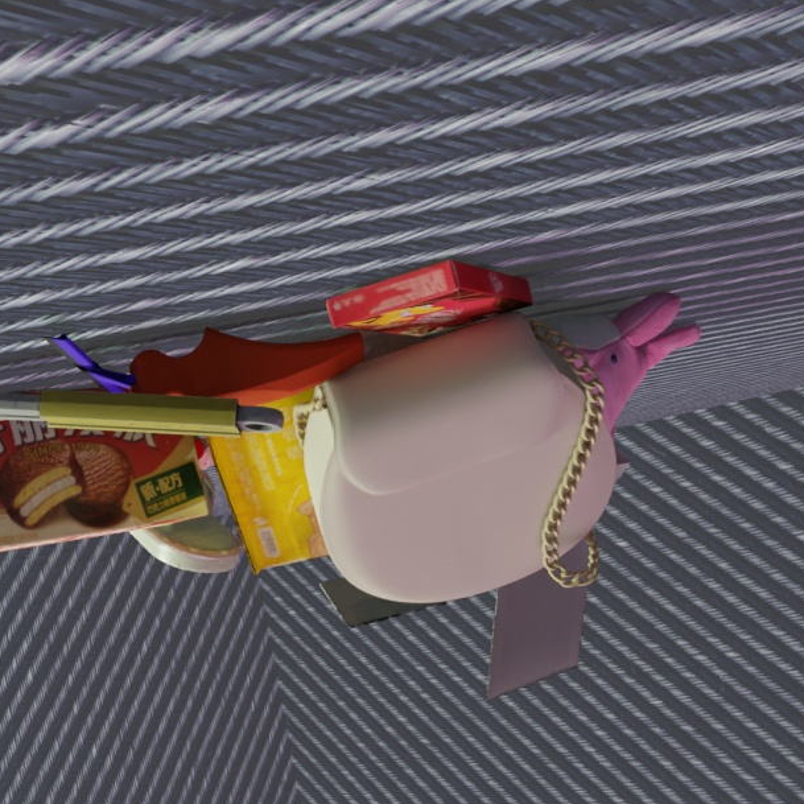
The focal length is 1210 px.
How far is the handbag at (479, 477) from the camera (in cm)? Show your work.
Endpoints: (321, 536), (612, 432)
Real span ≈ 21.6 cm
Apparent span = √((612 - 321)² + (536 - 432)²) = 309 px
Distance = focal length × real span / apparent span = 1210 × 21.6 / 309 = 84.6 cm
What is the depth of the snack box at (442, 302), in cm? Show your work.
Endpoints: (333, 327), (513, 275)
Real span ≈ 12.2 cm
Apparent span = √((513 - 333)² + (327 - 275)²) = 187 px
Distance = focal length × real span / apparent span = 1210 × 12.2 / 187 = 78.9 cm
